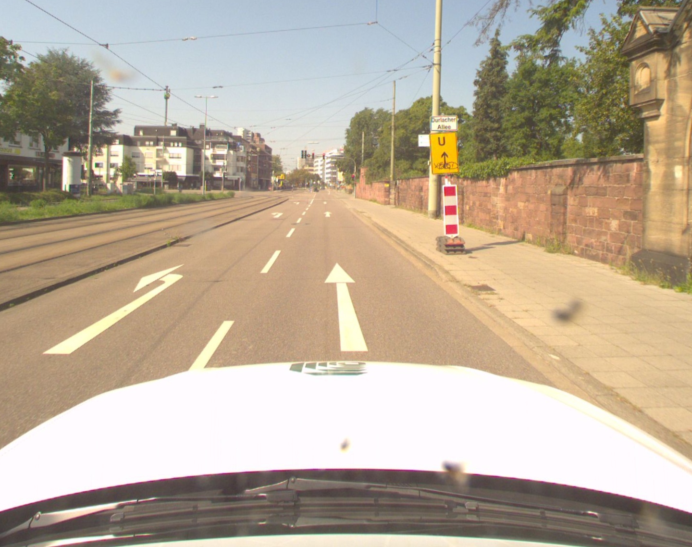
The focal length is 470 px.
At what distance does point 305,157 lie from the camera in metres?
59.4

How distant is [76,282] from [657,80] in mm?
9494

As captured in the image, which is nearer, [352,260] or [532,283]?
[532,283]

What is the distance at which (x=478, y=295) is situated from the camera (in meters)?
6.40

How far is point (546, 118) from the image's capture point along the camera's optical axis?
154ft

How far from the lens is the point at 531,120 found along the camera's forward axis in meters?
51.2

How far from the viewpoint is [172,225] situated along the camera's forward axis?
18320 mm

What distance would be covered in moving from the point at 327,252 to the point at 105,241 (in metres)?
6.42

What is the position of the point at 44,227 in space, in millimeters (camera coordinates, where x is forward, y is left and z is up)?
(15782, 10551, 1572)

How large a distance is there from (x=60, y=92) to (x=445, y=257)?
126 feet

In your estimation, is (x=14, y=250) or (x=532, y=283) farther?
(x=14, y=250)

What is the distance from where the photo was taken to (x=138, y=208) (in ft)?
88.1

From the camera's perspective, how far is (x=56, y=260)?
9.17m

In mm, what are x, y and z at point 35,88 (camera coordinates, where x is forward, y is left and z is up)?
(25747, 18787, 10871)

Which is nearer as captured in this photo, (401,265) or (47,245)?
(401,265)

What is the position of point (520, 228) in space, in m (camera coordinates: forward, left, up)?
(12.46, -4.54, 1.21)

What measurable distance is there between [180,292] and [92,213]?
1796cm

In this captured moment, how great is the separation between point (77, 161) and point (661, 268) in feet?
140

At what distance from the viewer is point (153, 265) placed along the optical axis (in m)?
9.01

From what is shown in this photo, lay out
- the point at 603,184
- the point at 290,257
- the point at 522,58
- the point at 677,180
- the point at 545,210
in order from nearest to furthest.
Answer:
1. the point at 677,180
2. the point at 522,58
3. the point at 603,184
4. the point at 290,257
5. the point at 545,210

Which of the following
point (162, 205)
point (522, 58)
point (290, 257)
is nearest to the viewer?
point (522, 58)

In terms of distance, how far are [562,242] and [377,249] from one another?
3.98 metres

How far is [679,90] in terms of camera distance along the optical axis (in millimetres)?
6552
